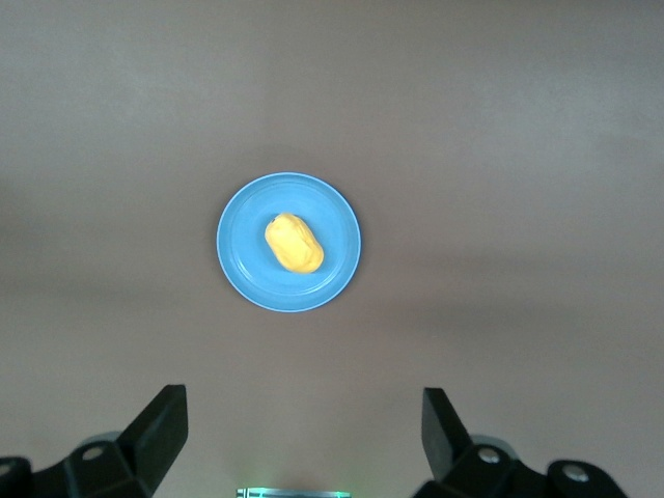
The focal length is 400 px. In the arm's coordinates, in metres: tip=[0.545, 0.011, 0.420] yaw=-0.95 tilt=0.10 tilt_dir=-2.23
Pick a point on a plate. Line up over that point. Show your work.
Plate: pixel (252, 269)
Where the gripper would land: (315, 231)
Error right in the image: about -0.091 m
Error up in the image: about -0.054 m
Image right, in the arm's axes = (cos(yaw), sin(yaw)) = (cos(-0.95), sin(-0.95)) = (0.582, -0.813)
Image up, in the arm's axes = (-sin(yaw), cos(yaw)) = (0.813, 0.582)
Move = error right * image right + error up * image up = -0.091 * (0.582, -0.813) + (-0.054) * (0.813, 0.582) = (-0.097, 0.043) m
Target = tip + move = (0.545, 0.011) + (-0.097, 0.043) = (0.448, 0.054) m
Distance to move = sqrt((-0.097)^2 + 0.043^2) = 0.106 m
Lined up already (within 0.02 m)? 0.106 >= 0.02, so no
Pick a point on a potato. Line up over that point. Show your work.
Potato: pixel (294, 244)
Where the gripper would land: (315, 231)
Error right in the image: about -0.028 m
Error up in the image: about -0.010 m
Image right, in the arm's axes = (cos(yaw), sin(yaw)) = (cos(-0.95), sin(-0.95)) = (0.582, -0.813)
Image up, in the arm's axes = (-sin(yaw), cos(yaw)) = (0.813, 0.582)
Move = error right * image right + error up * image up = -0.028 * (0.582, -0.813) + (-0.010) * (0.813, 0.582) = (-0.024, 0.017) m
Target = tip + move = (0.545, 0.011) + (-0.024, 0.017) = (0.521, 0.028) m
Distance to move = sqrt((-0.024)^2 + 0.017^2) = 0.029 m
Lined up already (within 0.02 m)? 0.029 >= 0.02, so no
